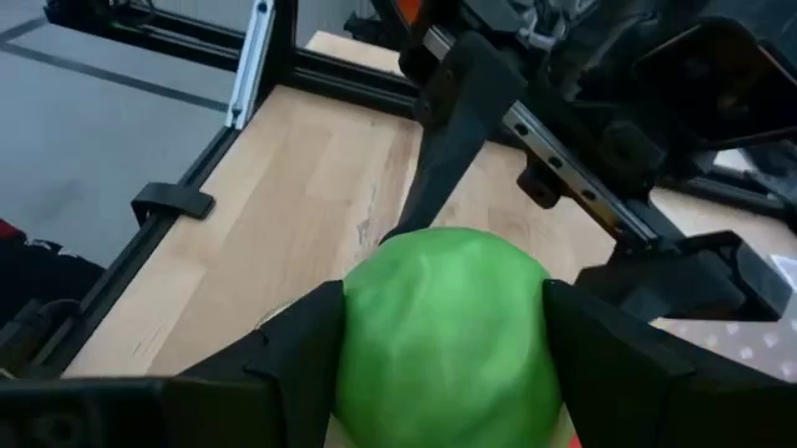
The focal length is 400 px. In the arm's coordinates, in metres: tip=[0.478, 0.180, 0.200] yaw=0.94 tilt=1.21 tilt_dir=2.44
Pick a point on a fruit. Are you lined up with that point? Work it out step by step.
Fruit: at (361, 310)
Where the gripper would land if lowered straight down: (439, 294)
Error right in the picture ≈ -0.020 m
Error up in the picture ≈ -0.010 m
Picture right, in the arm's axes = (cos(yaw), sin(yaw)) = (cos(0.94), sin(0.94)) = (0.590, 0.808)
Picture up, in the arm's axes = (-sin(yaw), cos(yaw)) = (-0.808, 0.590)
Move = error right × picture right + error up × picture up = -0.020 × (0.590, 0.808) + (-0.010) × (-0.808, 0.590) = (-0.004, -0.022) m
Goal = tip + move = (0.478, 0.180) + (-0.004, -0.022) = (0.474, 0.158) m
Length of the move = √((-0.004)² + (-0.022)²) = 0.022 m
Lined up (within 0.02 m)? 0.022 ≥ 0.02, so no
